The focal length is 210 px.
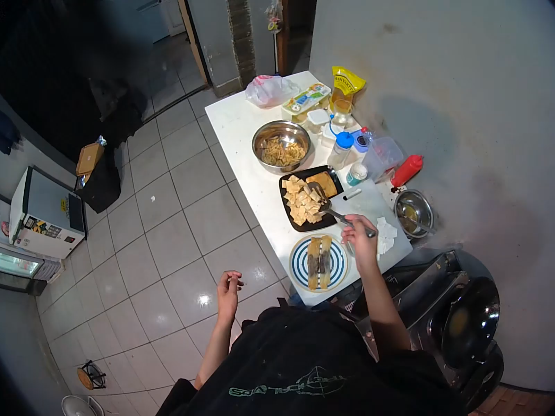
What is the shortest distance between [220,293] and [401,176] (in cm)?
73.8

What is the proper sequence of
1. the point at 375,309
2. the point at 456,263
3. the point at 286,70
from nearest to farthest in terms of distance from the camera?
the point at 375,309
the point at 456,263
the point at 286,70

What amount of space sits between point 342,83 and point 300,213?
54.8cm

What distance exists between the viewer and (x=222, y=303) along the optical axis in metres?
0.468

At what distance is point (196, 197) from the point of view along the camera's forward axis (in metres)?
1.555

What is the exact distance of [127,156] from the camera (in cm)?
169.2

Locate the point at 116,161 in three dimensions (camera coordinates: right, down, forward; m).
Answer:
(-1.665, -0.470, 1.701)

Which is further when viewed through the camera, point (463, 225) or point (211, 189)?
point (211, 189)

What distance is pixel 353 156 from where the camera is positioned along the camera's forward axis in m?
0.824

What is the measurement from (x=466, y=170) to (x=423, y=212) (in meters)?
0.279

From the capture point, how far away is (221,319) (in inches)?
17.67

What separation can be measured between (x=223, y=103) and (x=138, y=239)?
128.4 cm

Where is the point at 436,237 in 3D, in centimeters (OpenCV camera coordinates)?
(67.2, 13.1, 71.7)

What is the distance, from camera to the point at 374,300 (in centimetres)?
38.4

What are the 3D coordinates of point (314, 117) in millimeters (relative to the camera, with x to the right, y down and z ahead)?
(150, -372, 810)

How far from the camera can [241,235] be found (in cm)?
146.2

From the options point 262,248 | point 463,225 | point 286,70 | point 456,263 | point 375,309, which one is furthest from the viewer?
point 286,70

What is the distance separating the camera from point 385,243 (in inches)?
24.15

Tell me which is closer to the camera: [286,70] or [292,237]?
[292,237]

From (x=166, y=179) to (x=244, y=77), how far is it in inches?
45.07

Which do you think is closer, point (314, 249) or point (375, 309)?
point (375, 309)

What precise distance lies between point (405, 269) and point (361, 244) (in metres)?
0.802

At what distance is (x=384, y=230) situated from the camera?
0.630 meters
